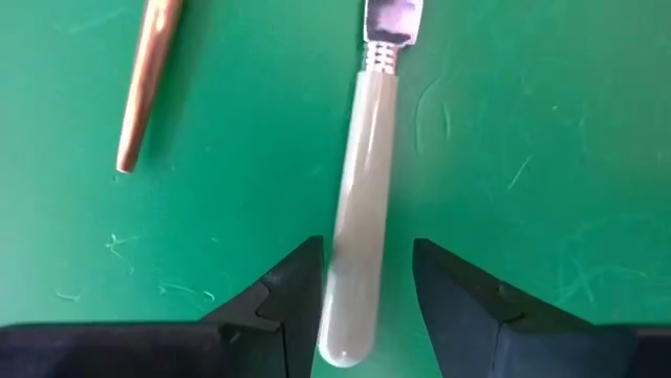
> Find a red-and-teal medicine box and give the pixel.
No red-and-teal medicine box in view, so I can't say.
